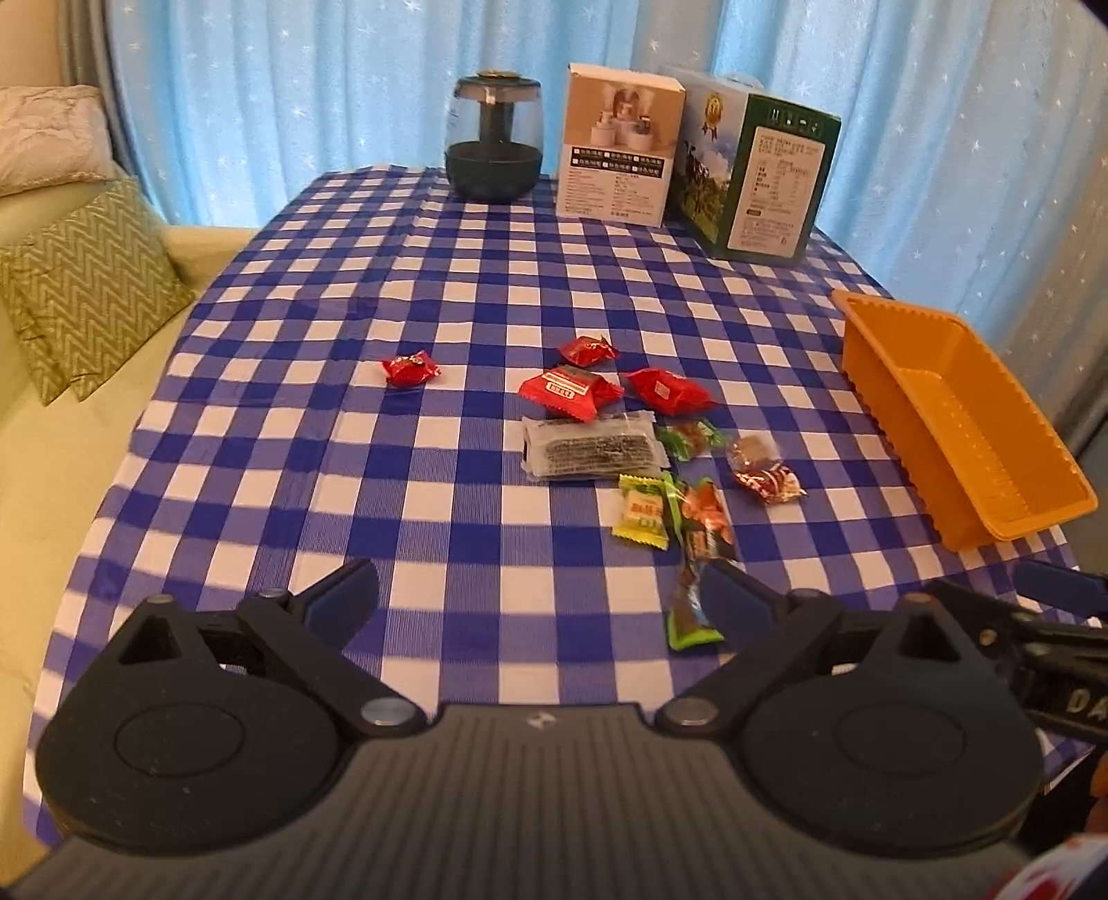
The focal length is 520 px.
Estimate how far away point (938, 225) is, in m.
0.689
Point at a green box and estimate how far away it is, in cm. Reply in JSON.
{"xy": [752, 163], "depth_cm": 46.1}
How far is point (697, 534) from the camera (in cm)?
26.8
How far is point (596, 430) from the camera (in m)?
0.314
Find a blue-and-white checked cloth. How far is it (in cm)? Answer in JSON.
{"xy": [275, 460], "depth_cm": 29.8}
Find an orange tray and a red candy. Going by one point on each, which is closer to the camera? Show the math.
Orange tray: at (917, 363), depth ≈ 44.0 cm
Red candy: at (663, 392), depth ≈ 34.8 cm
Depths: 34.8 < 44.0
Answer: red candy
